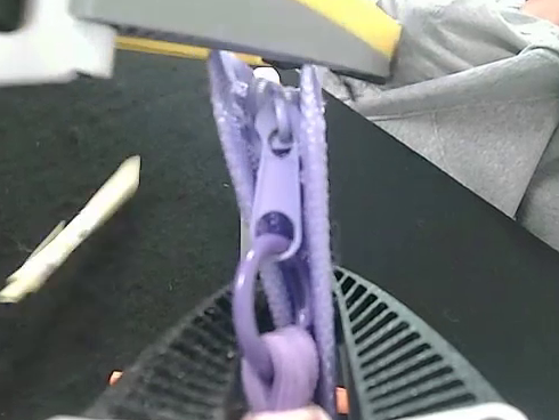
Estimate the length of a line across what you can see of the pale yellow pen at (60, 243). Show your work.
Actual span ~ 12.9 cm
Endpoints: (2, 302), (139, 167)
Apparent span = sqrt((139 - 2)**2 + (302 - 167)**2) = 192 px
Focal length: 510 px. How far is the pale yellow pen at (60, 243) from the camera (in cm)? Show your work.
Distance = focal length * actual span / apparent span = 510 * 12.9 / 192 = 34.3 cm
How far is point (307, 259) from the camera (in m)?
0.105
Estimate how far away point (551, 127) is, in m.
0.538
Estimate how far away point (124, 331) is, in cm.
29.0
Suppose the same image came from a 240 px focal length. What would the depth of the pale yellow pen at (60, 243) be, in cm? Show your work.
Distance = focal length * actual span / apparent span = 240 * 12.9 / 192 = 16.1 cm
